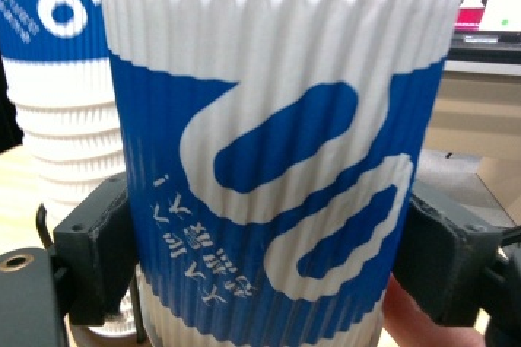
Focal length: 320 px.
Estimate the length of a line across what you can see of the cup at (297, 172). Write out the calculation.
Real size ≈ 5.4 cm
Endpoints: (129, 172), (415, 172)
Apparent size = 415 - 129 = 286 px
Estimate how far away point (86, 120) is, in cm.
17.8
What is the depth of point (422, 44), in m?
0.045
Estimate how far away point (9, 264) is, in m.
0.061
